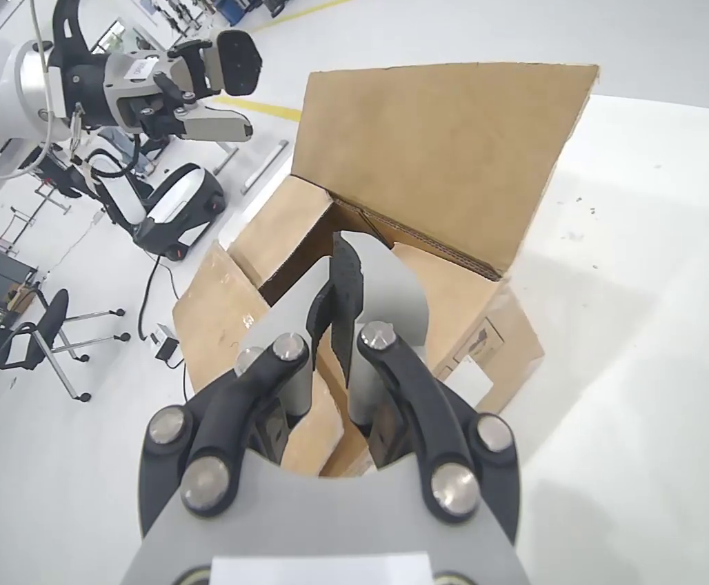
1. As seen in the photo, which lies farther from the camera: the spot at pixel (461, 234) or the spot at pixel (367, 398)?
the spot at pixel (461, 234)
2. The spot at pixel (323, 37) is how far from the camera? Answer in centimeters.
~259.2 centimeters
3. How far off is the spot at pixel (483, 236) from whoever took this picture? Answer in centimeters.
~20.6 centimeters
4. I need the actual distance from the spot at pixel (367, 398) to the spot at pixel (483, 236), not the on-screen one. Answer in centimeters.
~15.1 centimeters
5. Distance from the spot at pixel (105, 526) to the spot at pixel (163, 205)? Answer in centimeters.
~170.9 centimeters
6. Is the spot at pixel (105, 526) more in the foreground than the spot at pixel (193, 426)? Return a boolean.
false
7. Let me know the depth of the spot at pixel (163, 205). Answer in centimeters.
~197.4 centimeters
